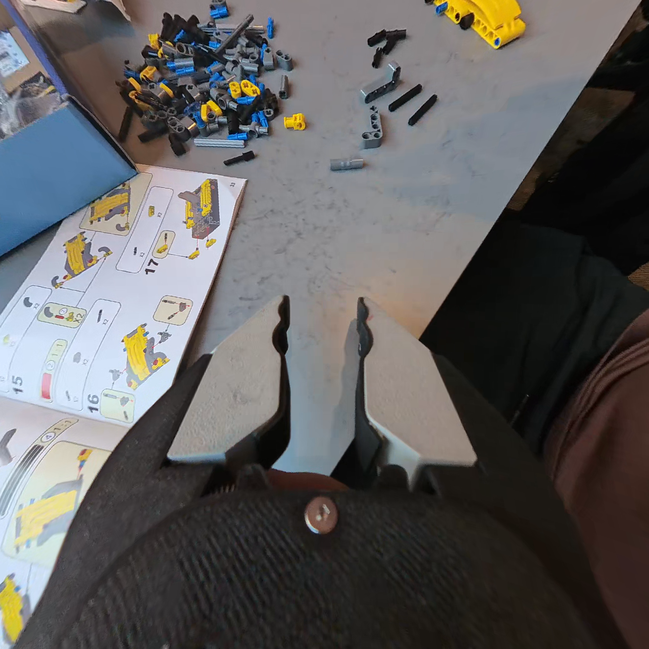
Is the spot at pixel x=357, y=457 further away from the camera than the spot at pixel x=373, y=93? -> nope
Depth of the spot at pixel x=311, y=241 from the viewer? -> ~18.9 cm
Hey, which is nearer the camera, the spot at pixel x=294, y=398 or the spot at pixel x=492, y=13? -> the spot at pixel x=294, y=398
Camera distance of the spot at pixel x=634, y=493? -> ~16.3 cm
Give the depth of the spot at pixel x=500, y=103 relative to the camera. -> ~20.6 cm
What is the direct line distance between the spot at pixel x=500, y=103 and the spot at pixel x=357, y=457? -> ~27.5 cm
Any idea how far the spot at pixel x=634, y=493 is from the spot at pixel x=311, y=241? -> ~25.3 cm
